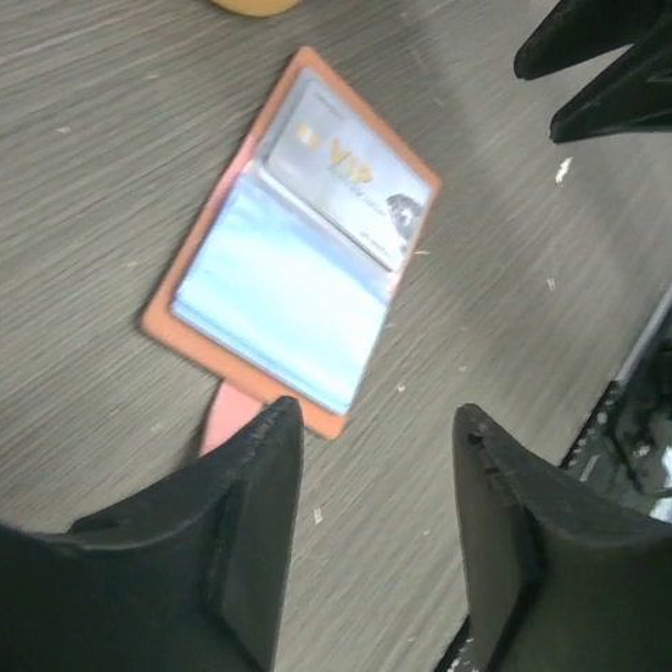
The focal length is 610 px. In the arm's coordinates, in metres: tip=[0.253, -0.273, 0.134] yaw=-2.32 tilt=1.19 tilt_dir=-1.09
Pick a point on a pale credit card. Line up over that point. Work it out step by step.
Pale credit card: at (333, 164)
Where the gripper would land: (182, 428)
Offset right in the picture ≈ 0.058 m
Offset up in the picture ≈ 0.125 m
Picture right, in the arm's axes = (cos(yaw), sin(yaw)) = (cos(-2.32), sin(-2.32)) = (-0.681, -0.732)
Picture up, in the arm's axes = (-sin(yaw), cos(yaw)) = (0.732, -0.681)
Move = offset right * picture right + offset up * picture up = 0.058 * (-0.681, -0.732) + 0.125 * (0.732, -0.681) = (0.052, -0.128) m
New position = tip + move = (0.253, -0.273) + (0.052, -0.128) = (0.305, -0.401) m
Distance to move = sqrt(0.052^2 + (-0.128)^2) = 0.138 m
Lined up to begin with (within 0.02 m)? 0.138 >= 0.02, so no
